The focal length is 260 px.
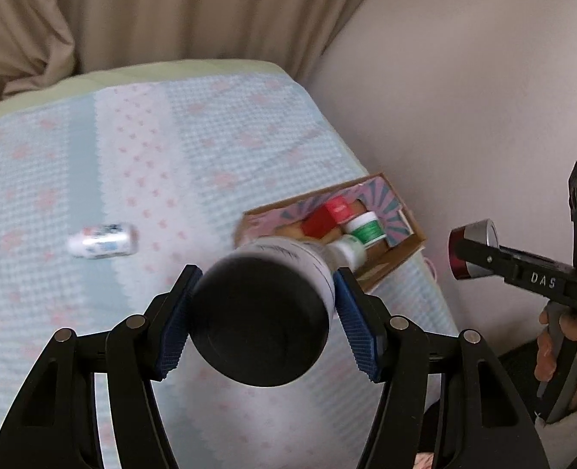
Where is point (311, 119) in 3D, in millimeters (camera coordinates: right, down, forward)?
(67, -319, 684)

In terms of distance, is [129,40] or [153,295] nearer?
[153,295]

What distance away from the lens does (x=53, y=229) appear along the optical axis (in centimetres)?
32.7

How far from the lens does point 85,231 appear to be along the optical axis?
0.326 m

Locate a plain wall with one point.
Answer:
(483, 70)

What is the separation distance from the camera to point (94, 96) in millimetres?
455

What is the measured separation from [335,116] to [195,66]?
52.9 centimetres

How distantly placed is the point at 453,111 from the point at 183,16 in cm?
81.5

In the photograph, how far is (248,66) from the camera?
720mm

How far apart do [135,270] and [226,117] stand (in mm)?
415

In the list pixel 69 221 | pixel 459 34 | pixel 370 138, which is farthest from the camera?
pixel 370 138

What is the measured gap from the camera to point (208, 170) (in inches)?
19.87

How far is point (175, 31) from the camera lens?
0.561 m

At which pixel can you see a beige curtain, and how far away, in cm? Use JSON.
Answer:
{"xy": [139, 5], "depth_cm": 42.7}

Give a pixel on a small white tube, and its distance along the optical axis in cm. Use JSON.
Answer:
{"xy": [103, 239], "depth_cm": 33.3}

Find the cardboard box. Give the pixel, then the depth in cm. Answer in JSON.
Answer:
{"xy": [405, 251], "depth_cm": 47.5}

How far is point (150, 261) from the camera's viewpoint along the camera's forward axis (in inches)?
15.39

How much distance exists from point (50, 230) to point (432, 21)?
3.290 feet

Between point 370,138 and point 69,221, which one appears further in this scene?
point 370,138

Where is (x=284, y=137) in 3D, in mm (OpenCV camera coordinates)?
(-8, -238, 620)

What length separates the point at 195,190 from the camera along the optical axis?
47.6 centimetres
